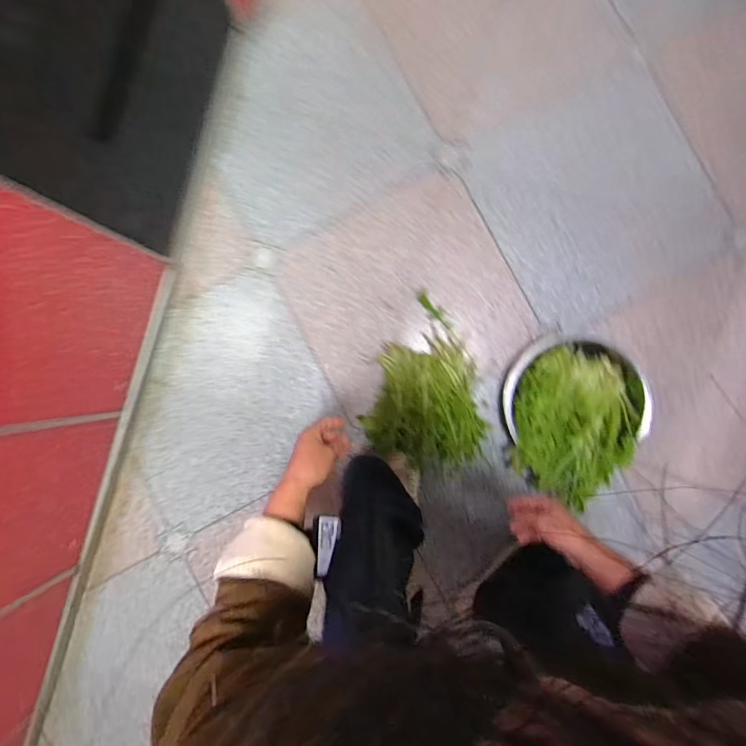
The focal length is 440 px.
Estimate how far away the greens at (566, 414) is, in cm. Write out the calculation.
Edge pixels: (575, 338), (575, 511)
Actual span ≈ 42.9 cm
Span in pixels = 511 − 338 = 173 px
Depth = focal length × actual span / span in pixels = 440 × 42.9 / 173 = 109.1 cm
